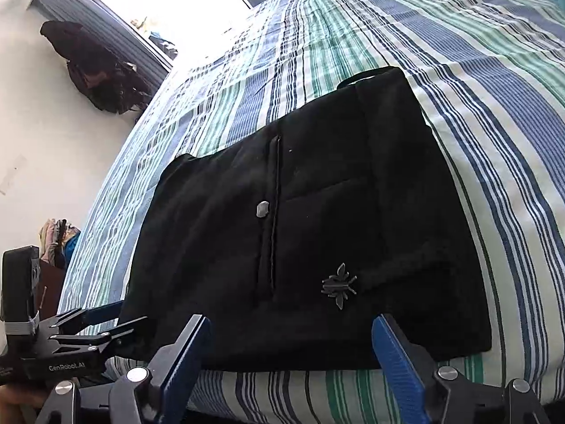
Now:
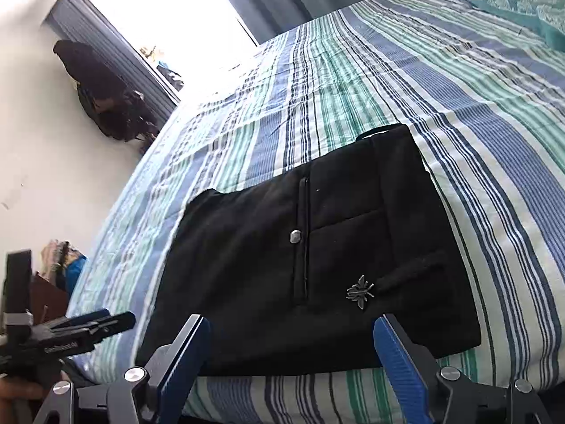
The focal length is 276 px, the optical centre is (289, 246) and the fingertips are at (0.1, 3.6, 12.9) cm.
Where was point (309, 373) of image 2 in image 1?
[283, 370]
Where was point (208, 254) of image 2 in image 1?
[178, 230]
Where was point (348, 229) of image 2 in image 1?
[324, 201]
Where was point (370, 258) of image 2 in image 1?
[353, 239]
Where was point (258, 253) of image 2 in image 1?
[222, 230]
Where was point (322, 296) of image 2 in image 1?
[292, 289]
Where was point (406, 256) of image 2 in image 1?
[401, 236]
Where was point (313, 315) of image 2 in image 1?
[281, 313]
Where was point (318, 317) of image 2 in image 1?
[287, 316]
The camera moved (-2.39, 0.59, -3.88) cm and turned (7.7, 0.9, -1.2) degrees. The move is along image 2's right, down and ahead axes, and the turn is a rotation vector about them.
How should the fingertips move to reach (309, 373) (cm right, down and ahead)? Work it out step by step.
Same point in image 1: (283, 370)
Lens distortion: small
With the camera's turn undone = (283, 370) rotated by (-7.7, -0.9, 1.2) degrees = (275, 418)
Shift in y = 418 - 373 = 45 px
Pixels from centre = 418 - 246 = 172 px
Depth = (focal length * move down - pixels from centre * move ahead) / shift = (276 * 0.59 - 172 * (-3.88)) / 45 = (162.84 - (-667.36)) / 45 = 830.2 / 45 = 18.4 cm
Right of the camera ≈ 1.4 cm
Down from the camera ≈ 9.2 cm
Offset = (right, down, depth) - fingertips = (1.4, 9.2, 18.4) - (0.1, 3.6, 12.9) = (1.3, 5.6, 5.5) cm
If I closed now, would that point be between the fingertips? no
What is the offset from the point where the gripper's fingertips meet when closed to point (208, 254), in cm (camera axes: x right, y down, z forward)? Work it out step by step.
Same point in image 1: (178, 230)
Lens distortion: too large to triangulate
Depth by eye ≈ 27.8 cm
Right of the camera ≈ -8.3 cm
Down from the camera ≈ 0.9 cm
Offset = (right, down, depth) - fingertips = (-8.3, 0.9, 27.8) - (0.1, 3.6, 12.9) = (-8.4, -2.7, 14.9) cm
If I closed now, would that point be between the fingertips? no
